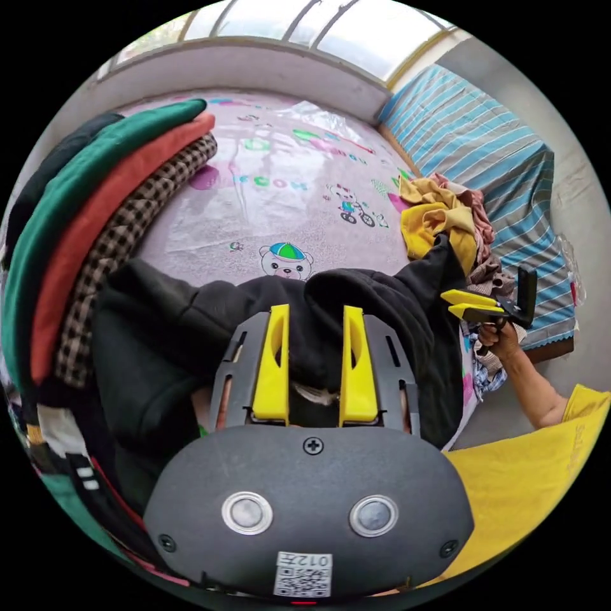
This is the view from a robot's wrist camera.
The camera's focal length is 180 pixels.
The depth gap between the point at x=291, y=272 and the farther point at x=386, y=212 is 20.8 cm.
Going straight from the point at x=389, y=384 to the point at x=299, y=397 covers 20.5 cm.
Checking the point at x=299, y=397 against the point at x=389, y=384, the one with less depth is the point at x=389, y=384.
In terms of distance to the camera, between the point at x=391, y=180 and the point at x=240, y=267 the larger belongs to the point at x=391, y=180.
